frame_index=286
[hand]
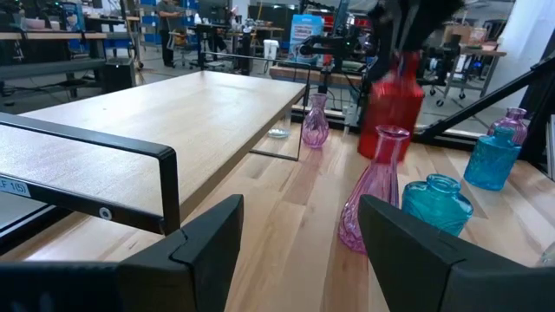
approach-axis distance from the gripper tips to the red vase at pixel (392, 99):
22.3 centimeters
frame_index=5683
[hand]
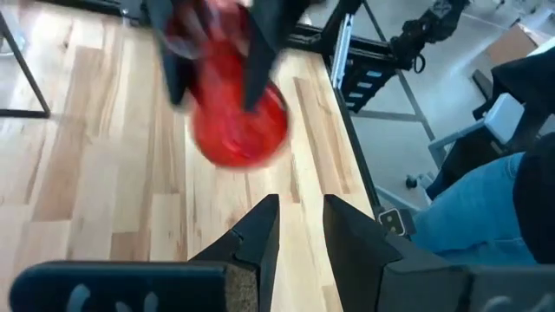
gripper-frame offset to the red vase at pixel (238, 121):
Left: 3.4 centimeters, up: 1.9 centimeters, forward: 6.4 centimeters
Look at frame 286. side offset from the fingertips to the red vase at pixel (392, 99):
Right: 11.6 centimeters
